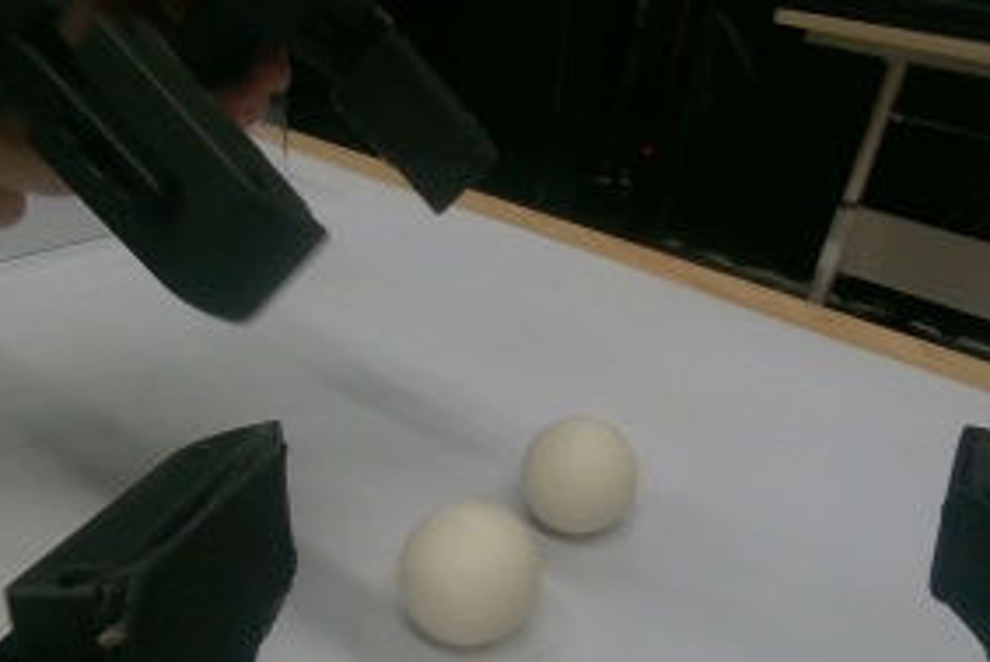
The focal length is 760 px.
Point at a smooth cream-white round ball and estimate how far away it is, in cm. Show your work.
Location: (470, 558)
Edges: (468, 502), (468, 642)
Size in pixels = 642 − 502 = 140 px
True size ≈ 3.7 cm
Distance = focal length × true size / size in pixels = 760 × 3.7 / 140 = 20.1 cm
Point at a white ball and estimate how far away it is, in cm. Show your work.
Location: (578, 474)
Edges: (578, 418), (578, 534)
Size in pixels = 534 − 418 = 116 px
True size ≈ 3.8 cm
Distance = focal length × true size / size in pixels = 760 × 3.8 / 116 = 24.9 cm
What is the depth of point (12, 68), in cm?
10.5
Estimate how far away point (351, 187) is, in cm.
55.3
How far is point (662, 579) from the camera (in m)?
0.252
